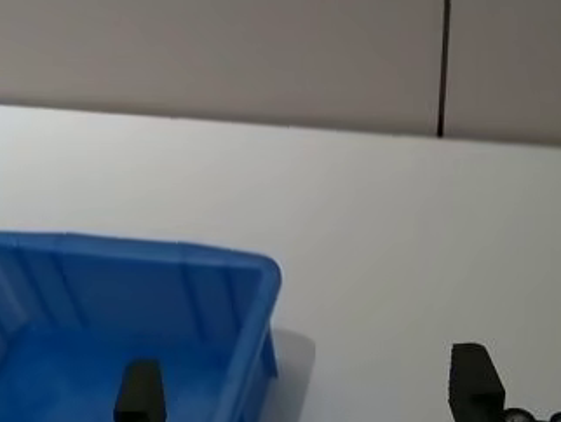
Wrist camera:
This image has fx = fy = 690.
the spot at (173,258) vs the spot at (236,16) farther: the spot at (236,16)
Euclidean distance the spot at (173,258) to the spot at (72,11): 11.8 inches
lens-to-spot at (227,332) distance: 15.1 inches
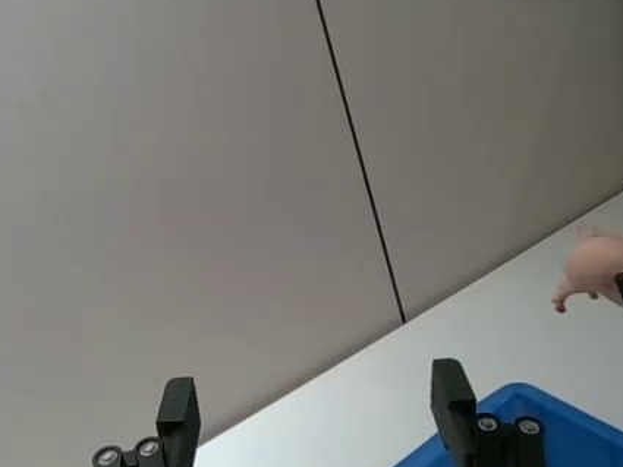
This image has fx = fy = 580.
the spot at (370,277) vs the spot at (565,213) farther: the spot at (565,213)
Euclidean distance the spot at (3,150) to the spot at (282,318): 11.3 inches
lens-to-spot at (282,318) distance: 22.2 inches
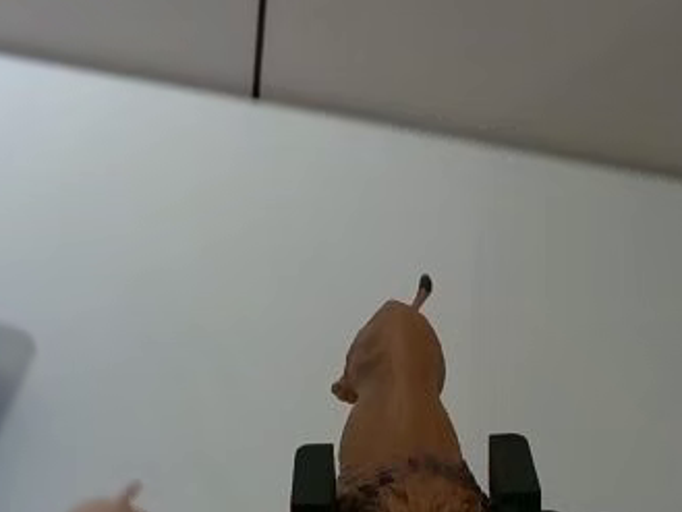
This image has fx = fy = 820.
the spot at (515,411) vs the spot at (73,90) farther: the spot at (73,90)
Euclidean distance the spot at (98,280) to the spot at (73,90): 6.1 inches
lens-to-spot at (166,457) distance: 12.0 inches
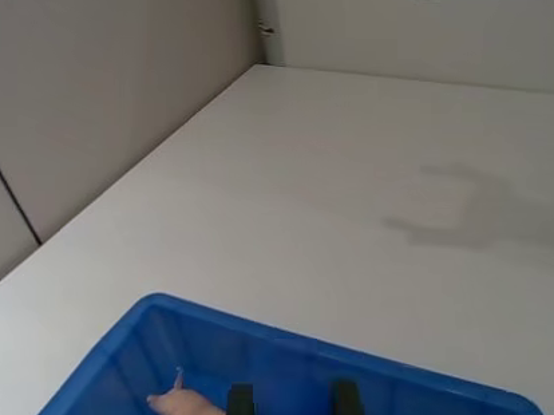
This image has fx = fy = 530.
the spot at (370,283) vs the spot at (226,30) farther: the spot at (226,30)
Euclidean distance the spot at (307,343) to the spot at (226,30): 21.4 inches
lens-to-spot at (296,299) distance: 16.6 inches
